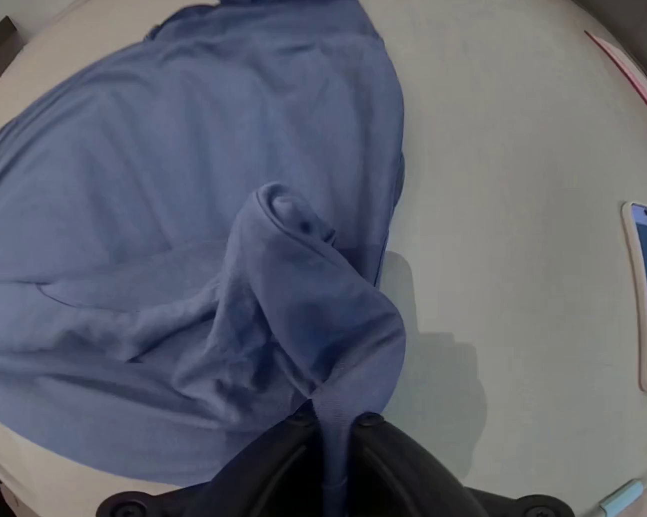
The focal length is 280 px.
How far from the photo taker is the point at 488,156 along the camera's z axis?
0.152 meters

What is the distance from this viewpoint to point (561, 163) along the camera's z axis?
151 millimetres

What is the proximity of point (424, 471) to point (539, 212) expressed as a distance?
0.160m

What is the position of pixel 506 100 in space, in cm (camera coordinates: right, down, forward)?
(14.0, -12.8, 17.0)

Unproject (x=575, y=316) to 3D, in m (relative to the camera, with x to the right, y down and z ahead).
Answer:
(0.148, 0.031, 0.120)

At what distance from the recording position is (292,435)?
2.98 inches

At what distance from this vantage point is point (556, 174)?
0.486ft

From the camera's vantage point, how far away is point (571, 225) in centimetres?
13.7

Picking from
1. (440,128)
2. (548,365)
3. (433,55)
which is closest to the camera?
(548,365)

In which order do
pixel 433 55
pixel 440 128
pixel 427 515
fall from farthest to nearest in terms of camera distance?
pixel 433 55 > pixel 440 128 > pixel 427 515

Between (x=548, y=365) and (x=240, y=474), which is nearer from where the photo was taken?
(x=240, y=474)

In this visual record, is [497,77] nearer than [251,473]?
No

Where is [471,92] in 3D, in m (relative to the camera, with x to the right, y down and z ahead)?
(0.107, -0.127, 0.171)

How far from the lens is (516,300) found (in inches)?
5.04

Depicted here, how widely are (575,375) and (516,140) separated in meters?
0.159

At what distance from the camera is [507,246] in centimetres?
13.5

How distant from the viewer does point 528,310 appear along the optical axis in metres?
0.126

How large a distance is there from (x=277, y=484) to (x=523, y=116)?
0.261 metres

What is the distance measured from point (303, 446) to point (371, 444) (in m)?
0.020

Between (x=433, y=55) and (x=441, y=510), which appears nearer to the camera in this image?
(x=441, y=510)

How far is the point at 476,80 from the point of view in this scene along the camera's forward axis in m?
0.176

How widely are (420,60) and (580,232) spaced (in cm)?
17.5

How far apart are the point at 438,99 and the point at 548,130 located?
0.096m
